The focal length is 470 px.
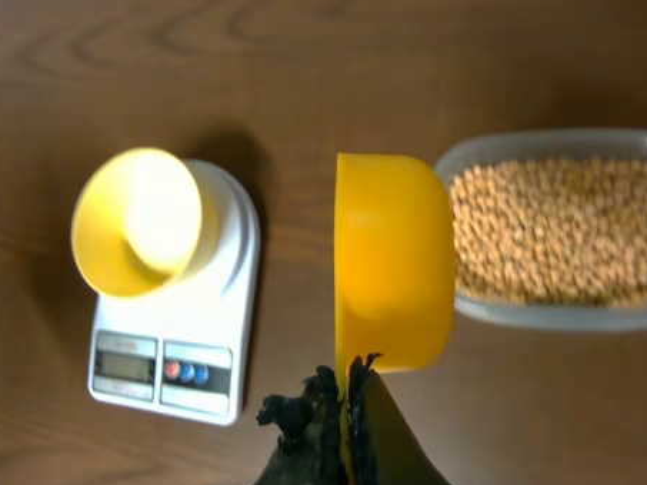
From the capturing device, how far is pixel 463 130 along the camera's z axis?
381 millimetres

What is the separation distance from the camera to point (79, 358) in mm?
452

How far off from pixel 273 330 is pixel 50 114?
37.2 cm

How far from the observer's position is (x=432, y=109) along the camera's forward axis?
0.392 meters

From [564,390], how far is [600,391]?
2.3 centimetres

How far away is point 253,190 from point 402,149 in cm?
13.9

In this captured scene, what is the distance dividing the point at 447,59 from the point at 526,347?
0.247 m

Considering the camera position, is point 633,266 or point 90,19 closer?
point 633,266

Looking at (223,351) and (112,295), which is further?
(223,351)

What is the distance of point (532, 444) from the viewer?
321 millimetres

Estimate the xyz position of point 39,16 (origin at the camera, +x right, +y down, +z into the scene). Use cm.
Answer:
(-34.9, -27.8, 56.9)

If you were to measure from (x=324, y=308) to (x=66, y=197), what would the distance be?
31.5cm

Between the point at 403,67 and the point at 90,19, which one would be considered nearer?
the point at 403,67

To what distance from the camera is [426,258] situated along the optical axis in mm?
107

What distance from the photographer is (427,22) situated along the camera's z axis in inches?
16.14

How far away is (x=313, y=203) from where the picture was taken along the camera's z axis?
408 mm

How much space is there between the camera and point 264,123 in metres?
0.440

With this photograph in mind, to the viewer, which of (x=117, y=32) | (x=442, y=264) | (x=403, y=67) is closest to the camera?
(x=442, y=264)

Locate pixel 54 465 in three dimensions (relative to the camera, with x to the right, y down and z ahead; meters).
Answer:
(-0.254, 0.211, 0.437)

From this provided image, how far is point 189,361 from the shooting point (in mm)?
392

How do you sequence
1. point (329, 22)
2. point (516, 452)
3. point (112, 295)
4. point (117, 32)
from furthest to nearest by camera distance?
point (117, 32)
point (329, 22)
point (112, 295)
point (516, 452)

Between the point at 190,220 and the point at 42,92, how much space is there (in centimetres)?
31.1

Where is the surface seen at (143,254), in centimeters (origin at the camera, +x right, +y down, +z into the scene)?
(-15.5, 1.0, 40.1)
